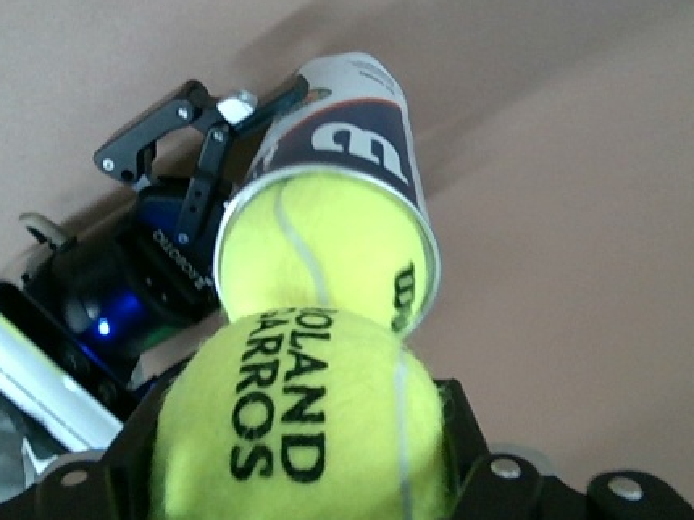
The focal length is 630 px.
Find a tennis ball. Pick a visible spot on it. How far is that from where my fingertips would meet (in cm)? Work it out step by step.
Where the fingertips would meet: at (306, 404), depth ≈ 16.4 cm
Tennis ball: at (299, 449), depth ≈ 10.3 cm
Forward = object depth - fingertip depth = 10.3 - 16.4 = -6.1 cm
Right of the fingertips ≈ 0.3 cm
Down from the fingertips ≈ -1.5 cm
Distance = √(forward² + right² + down²) = √((-6.1)² + 0.3² + (-1.5)²) = 6.3 cm
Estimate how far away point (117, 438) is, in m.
0.13
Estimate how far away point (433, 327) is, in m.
0.47
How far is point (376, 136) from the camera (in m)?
0.22
